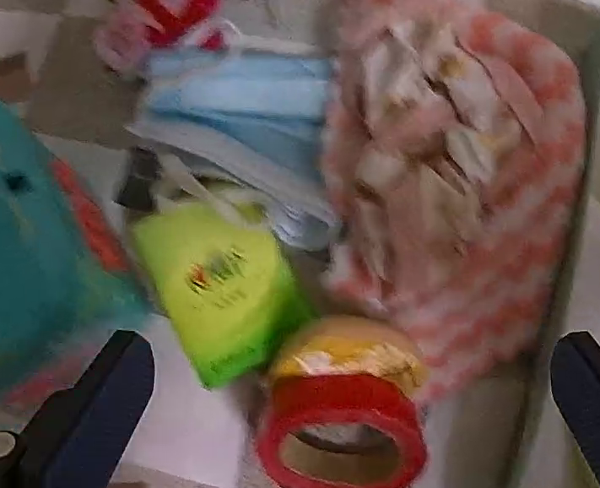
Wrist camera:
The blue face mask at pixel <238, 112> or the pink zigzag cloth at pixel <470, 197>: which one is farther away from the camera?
blue face mask
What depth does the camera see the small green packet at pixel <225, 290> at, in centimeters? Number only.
17.2
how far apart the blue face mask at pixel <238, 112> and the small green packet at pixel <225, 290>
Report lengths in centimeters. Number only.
6.5
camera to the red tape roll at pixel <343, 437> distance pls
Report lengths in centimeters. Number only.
18.6
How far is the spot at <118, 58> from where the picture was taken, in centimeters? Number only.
18.3
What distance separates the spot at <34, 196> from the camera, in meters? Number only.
0.120
